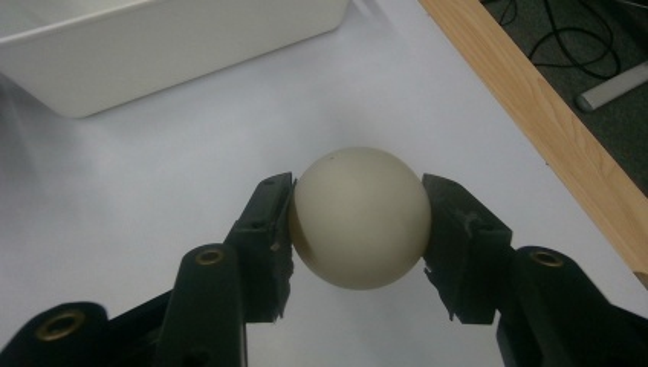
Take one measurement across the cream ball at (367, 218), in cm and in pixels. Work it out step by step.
True size ≈ 3.6 cm
Opposite edges: (297, 218), (430, 218)
Size in the image = 430 - 297 = 133 px
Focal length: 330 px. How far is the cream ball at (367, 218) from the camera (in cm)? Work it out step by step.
Depth = focal length × true size / size in the image = 330 × 3.6 / 133 = 8.9 cm
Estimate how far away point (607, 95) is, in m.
1.180
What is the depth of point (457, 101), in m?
0.330
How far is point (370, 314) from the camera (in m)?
0.252
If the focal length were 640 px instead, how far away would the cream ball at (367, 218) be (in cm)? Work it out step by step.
Depth = focal length × true size / size in the image = 640 × 3.6 / 133 = 17.3 cm
